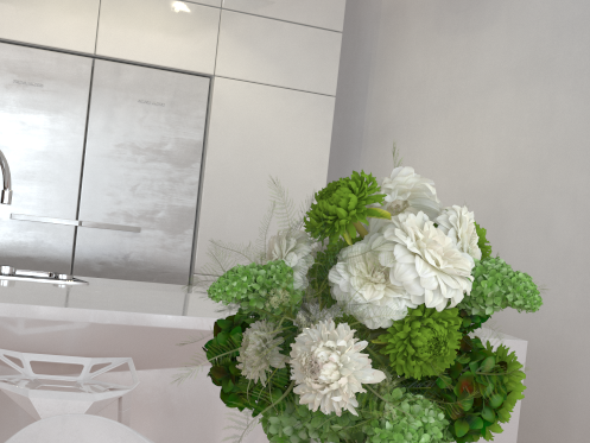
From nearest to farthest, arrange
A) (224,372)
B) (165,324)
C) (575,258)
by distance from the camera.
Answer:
(224,372) → (165,324) → (575,258)

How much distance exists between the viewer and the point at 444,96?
4738 mm

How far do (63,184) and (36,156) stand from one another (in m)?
0.17

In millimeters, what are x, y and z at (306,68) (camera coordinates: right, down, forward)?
(55, -729, 5052)

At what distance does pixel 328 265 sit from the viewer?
948mm

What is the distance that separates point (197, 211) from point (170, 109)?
484 mm

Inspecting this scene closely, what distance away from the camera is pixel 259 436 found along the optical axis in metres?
2.95

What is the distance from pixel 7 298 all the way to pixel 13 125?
1.97 m

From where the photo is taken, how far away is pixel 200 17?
4810 millimetres

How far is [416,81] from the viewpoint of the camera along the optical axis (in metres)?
4.97

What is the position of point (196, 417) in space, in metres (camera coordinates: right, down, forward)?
(-0.27, 0.54, 2.88)

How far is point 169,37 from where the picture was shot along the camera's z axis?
4747 mm

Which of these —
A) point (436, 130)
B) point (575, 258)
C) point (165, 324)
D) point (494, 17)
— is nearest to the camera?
point (165, 324)

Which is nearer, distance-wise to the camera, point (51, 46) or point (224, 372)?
point (224, 372)

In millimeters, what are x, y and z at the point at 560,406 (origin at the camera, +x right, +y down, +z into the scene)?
(961, 671, 3833)

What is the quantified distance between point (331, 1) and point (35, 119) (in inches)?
61.0

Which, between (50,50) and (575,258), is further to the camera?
(50,50)

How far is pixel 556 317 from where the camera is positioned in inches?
154

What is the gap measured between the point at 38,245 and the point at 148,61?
957 millimetres

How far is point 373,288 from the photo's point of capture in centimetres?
97

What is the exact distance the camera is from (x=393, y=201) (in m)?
1.07

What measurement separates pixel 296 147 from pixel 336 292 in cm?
408
